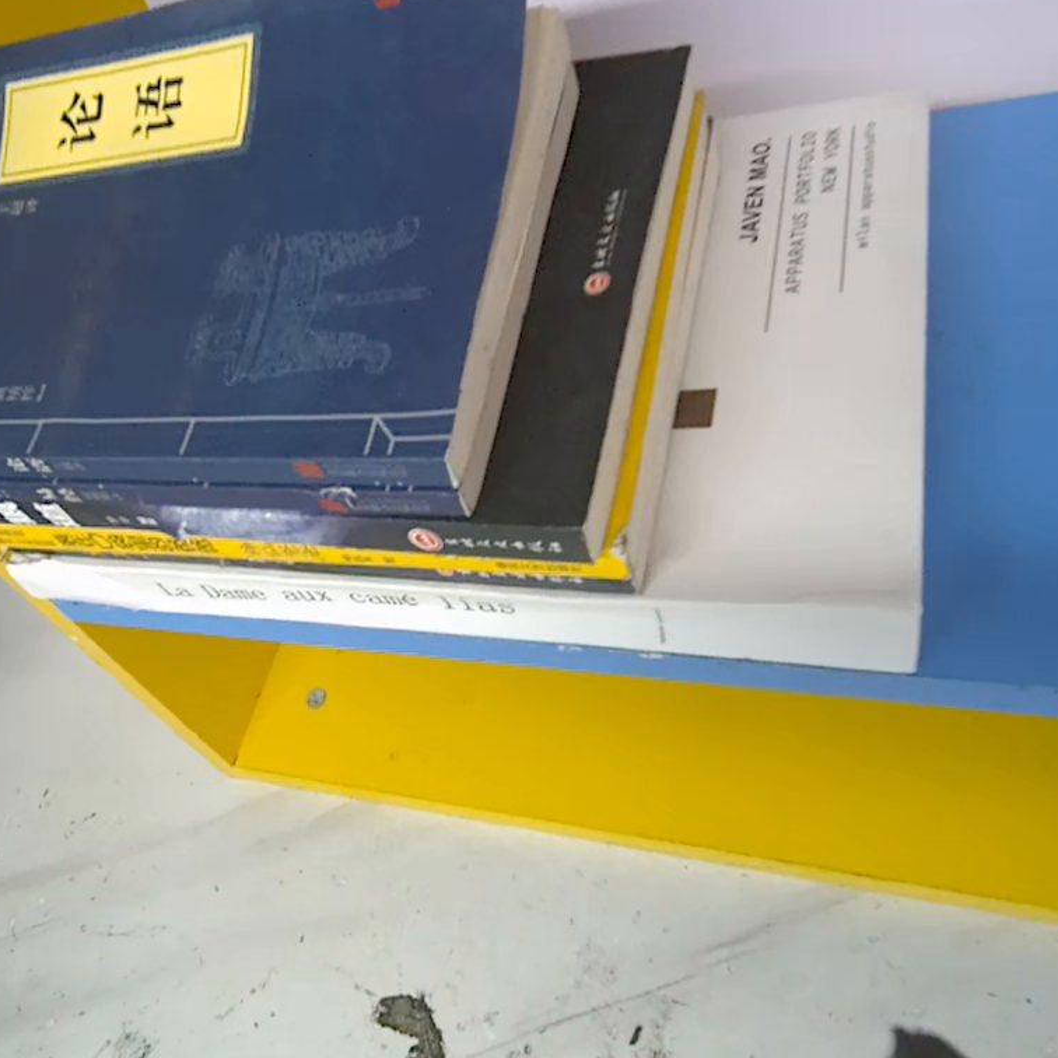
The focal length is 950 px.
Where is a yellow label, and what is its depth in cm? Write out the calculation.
Position in the image: (154, 107)
Endpoints: (118, 60), (134, 164)
Size in the image = √((134 - 118)² + (164 - 60)²) = 105 px
Real size ≈ 3.1 cm
Distance = focal length × real size / size in the image = 950 × 3.1 / 105 = 28.0 cm
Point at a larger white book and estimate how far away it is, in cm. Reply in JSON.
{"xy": [788, 545], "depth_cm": 21.3}
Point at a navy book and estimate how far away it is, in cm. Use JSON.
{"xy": [256, 171], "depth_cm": 24.2}
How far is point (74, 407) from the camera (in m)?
0.238
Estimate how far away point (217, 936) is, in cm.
39.9
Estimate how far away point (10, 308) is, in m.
0.264
